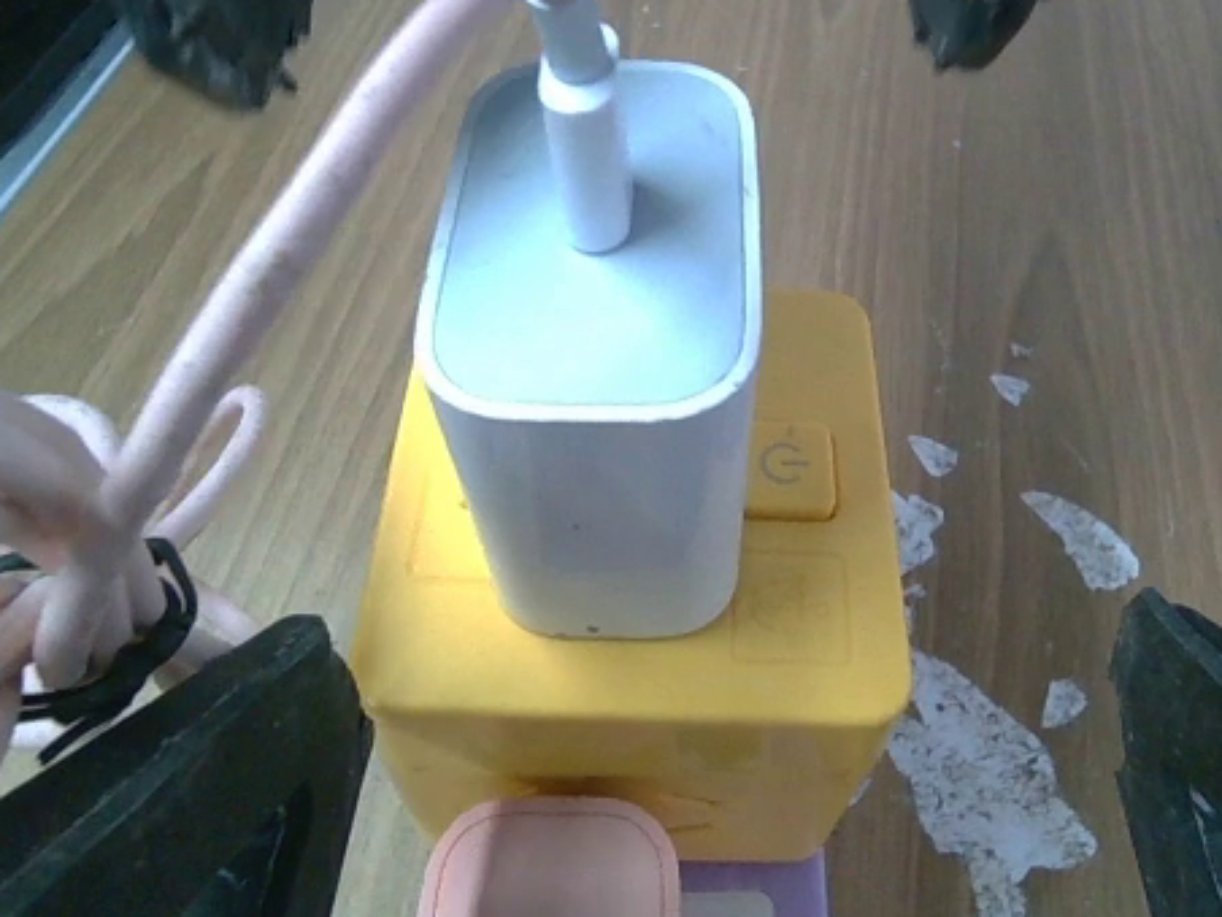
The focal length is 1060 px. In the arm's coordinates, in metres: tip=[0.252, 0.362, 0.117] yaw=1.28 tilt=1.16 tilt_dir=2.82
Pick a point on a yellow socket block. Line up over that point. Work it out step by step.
Yellow socket block: pixel (742, 731)
Going straight down, the gripper lands at: (727, 733)
Gap right in the picture ≈ 0.001 m
Gap up in the picture ≈ -0.001 m
Picture right, in the arm's axes = (cos(yaw), sin(yaw)) = (cos(1.28), sin(1.28)) = (0.287, 0.958)
Picture up, in the arm's axes = (-sin(yaw), cos(yaw)) = (-0.958, 0.287)
Move = gap right × picture right + gap up × picture up = 0.001 × (0.287, 0.958) + (-0.001) × (-0.958, 0.287) = (0.001, 0.001) m
Target = tip + move = (0.252, 0.362) + (0.001, 0.001) = (0.253, 0.363) m
Distance to move = √(0.001² + 0.001²) = 0.001 m
Lined up before moving (within 0.02 m)? 0.001 < 0.02, so yes
